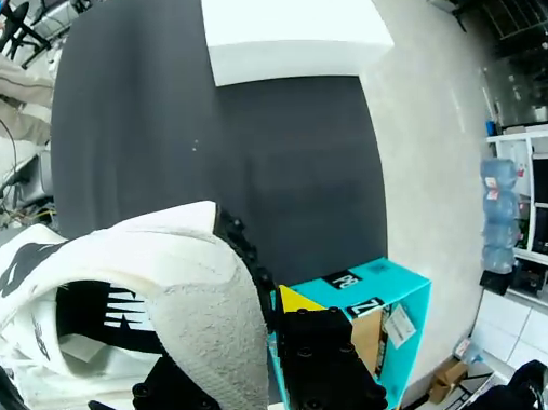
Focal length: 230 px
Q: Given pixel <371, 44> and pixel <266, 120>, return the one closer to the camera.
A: pixel <371, 44>
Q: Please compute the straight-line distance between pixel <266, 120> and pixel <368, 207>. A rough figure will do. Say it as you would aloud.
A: two hundred sixty-six millimetres
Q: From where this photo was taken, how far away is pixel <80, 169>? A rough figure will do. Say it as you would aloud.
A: three hundred thirty-six millimetres
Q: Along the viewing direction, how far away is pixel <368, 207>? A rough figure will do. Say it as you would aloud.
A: four hundred forty-six millimetres
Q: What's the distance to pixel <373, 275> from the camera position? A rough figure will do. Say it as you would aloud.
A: three hundred ninety millimetres
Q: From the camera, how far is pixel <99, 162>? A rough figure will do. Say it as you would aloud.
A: three hundred forty-five millimetres
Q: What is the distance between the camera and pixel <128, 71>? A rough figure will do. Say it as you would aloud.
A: three hundred forty millimetres
